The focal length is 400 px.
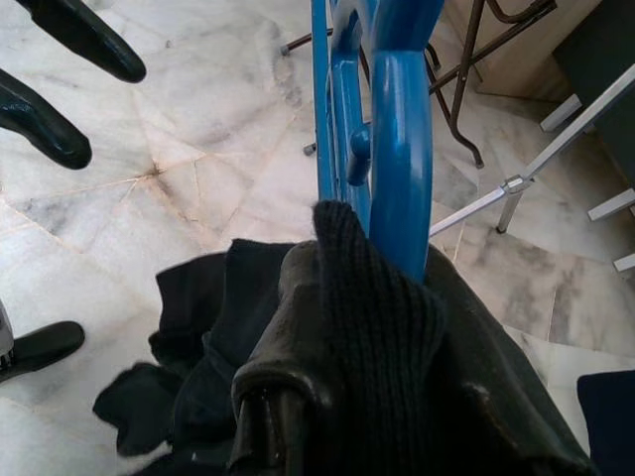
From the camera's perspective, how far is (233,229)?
96.3cm

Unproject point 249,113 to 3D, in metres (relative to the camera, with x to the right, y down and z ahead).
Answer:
(-0.192, -0.339, 1.137)

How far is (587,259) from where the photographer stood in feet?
4.23

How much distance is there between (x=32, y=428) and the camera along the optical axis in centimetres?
68.6

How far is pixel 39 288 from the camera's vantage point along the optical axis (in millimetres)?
789

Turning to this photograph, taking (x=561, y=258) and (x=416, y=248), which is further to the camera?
(x=561, y=258)

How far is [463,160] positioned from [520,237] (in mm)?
302

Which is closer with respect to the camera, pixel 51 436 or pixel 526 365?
pixel 526 365

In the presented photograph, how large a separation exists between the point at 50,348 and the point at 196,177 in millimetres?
483

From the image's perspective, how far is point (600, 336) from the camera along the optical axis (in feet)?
3.80

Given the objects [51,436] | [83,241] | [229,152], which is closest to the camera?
[51,436]

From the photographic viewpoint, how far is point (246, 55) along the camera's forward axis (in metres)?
1.24

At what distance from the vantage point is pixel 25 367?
69.0cm

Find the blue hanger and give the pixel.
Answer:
[382,149]

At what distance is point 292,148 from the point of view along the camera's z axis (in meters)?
1.12

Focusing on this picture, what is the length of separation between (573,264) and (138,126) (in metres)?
1.34

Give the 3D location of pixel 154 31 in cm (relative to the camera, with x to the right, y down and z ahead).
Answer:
(-48.2, -59.7, 118.1)

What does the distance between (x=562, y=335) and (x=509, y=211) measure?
1.267ft
